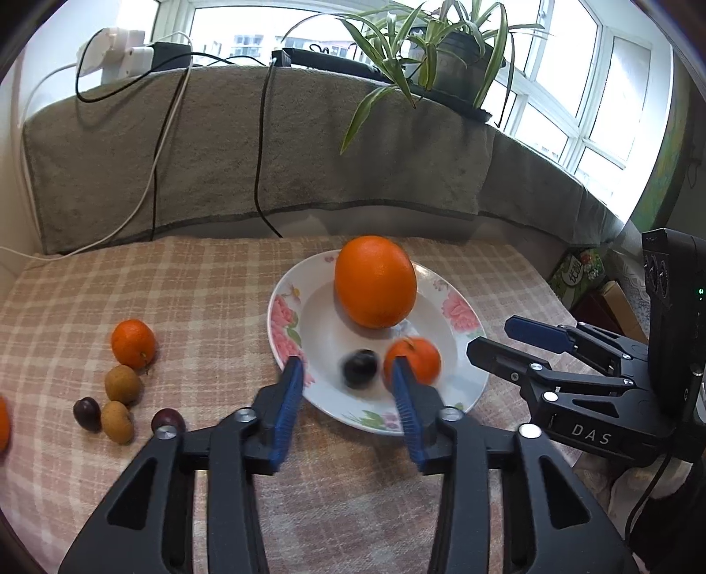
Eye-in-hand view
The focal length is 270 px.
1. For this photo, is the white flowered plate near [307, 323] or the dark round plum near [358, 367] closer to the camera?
The dark round plum, I think.
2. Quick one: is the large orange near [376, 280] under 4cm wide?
No.
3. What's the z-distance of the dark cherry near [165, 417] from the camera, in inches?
Estimated at 5in.
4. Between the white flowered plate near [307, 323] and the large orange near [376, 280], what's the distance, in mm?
Close to 62mm.
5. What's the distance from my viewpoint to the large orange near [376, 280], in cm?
About 20cm.
